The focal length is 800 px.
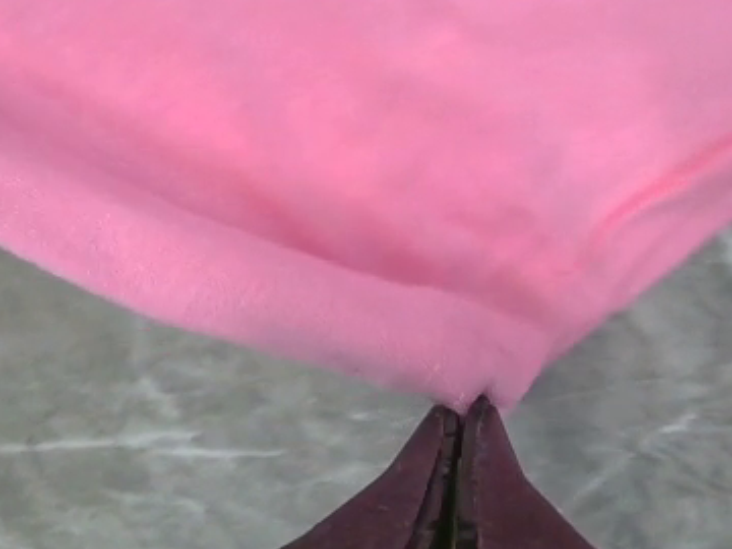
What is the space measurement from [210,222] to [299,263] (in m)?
0.021

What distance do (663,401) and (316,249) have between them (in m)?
0.099

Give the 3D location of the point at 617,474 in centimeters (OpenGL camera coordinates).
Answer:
(6.9, -5.6, -21.2)

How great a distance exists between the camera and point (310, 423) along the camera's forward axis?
20.7cm

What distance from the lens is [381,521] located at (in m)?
0.089

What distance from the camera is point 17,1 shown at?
17.0 cm

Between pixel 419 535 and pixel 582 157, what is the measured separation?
0.378ft

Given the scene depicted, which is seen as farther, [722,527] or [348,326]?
[722,527]

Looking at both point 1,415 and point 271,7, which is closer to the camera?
point 271,7

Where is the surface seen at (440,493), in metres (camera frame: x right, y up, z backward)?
(0.009, -0.027, -0.099)

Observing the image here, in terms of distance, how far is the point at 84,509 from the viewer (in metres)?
0.220

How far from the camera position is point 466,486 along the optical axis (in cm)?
10.0

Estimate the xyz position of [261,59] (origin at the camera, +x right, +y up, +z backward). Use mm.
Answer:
(-21, 44, -172)

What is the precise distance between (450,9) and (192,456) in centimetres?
12.7

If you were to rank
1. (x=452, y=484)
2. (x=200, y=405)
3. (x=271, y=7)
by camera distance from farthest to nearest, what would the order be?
(x=200, y=405), (x=271, y=7), (x=452, y=484)

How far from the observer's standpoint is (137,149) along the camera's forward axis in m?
0.180

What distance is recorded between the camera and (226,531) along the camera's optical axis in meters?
0.222

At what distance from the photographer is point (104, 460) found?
0.214m

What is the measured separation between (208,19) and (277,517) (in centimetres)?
12.7

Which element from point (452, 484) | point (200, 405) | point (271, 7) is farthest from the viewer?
point (200, 405)

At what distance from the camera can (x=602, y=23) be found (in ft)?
0.545

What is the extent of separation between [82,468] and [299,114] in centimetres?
10.9

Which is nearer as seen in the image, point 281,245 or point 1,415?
point 281,245
